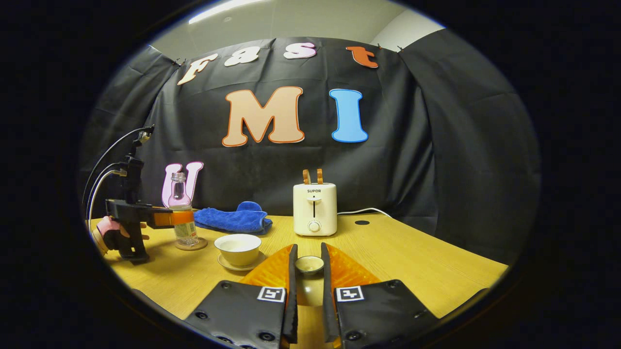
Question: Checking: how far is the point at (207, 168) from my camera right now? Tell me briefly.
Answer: It's about 66.4 cm away.

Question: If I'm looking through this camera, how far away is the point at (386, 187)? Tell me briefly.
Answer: 65.9 cm, roughly.

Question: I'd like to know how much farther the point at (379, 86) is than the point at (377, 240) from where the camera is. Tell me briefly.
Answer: by 30.4 cm

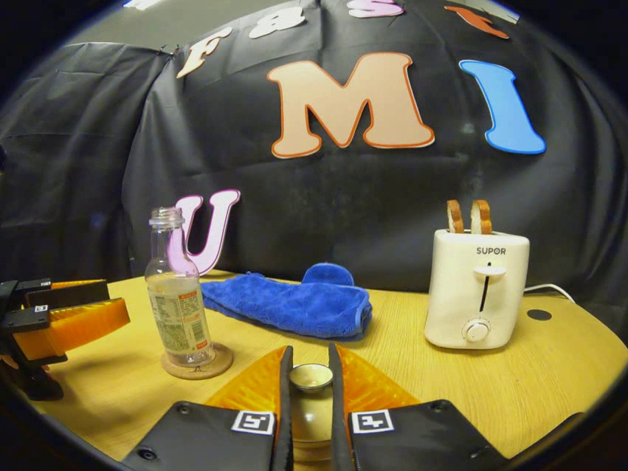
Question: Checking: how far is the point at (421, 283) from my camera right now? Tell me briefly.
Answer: It's about 51.8 cm away.

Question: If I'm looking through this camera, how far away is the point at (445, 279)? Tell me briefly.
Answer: 25.8 cm, roughly.

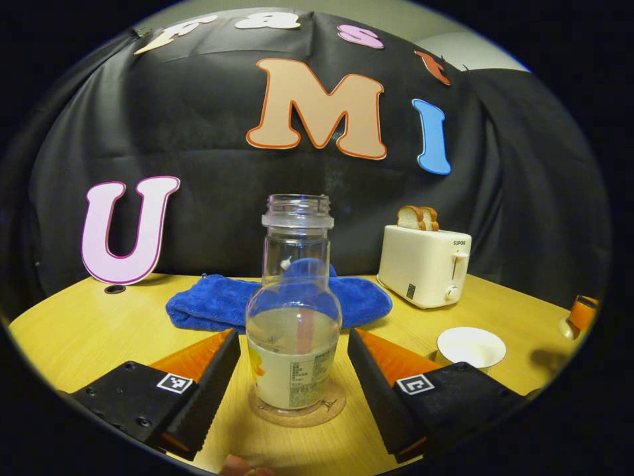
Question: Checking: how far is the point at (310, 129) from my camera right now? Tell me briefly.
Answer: It's about 45.0 cm away.

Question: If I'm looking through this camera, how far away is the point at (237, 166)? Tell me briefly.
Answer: 43.2 cm, roughly.

